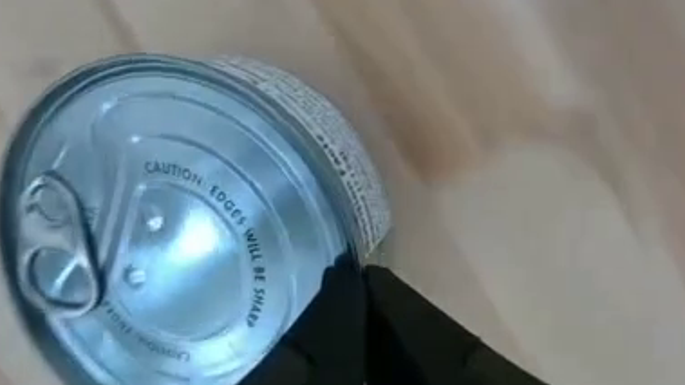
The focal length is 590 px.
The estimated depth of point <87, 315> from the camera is 0.123 m.
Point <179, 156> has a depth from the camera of 0.113 m.
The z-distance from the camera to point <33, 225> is 0.121 m.
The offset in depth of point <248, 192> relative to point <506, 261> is -0.045 m.
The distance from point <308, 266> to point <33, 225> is 0.060 m.
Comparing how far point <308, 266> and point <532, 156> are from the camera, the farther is point <532, 156>.
